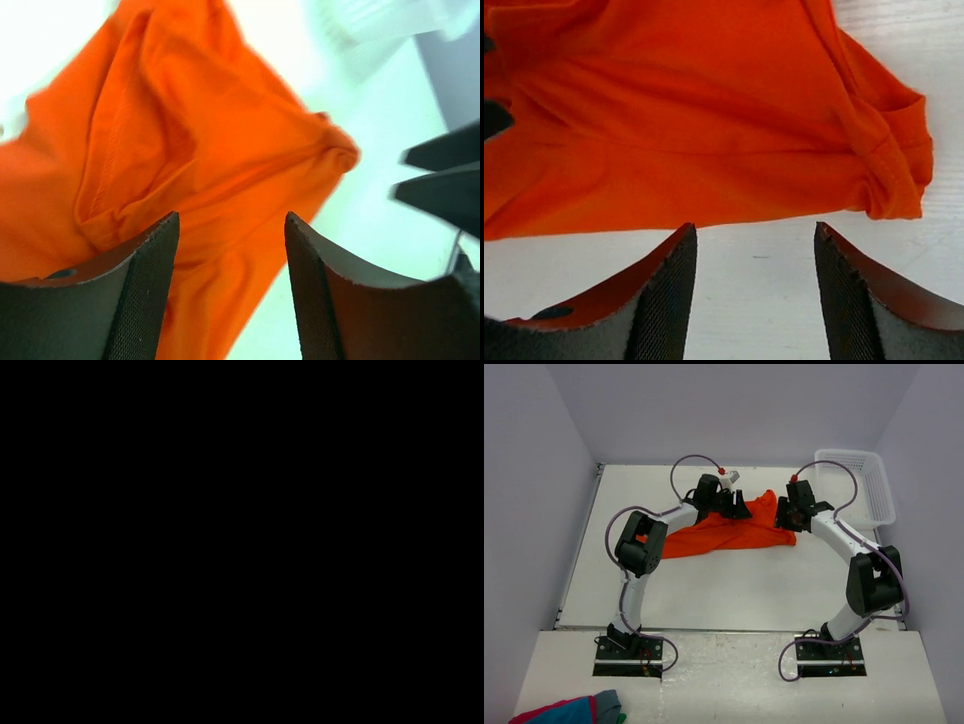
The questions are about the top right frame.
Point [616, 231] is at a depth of 27.5 cm.
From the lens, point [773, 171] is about 22.8 cm away.
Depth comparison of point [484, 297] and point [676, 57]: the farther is point [484, 297].
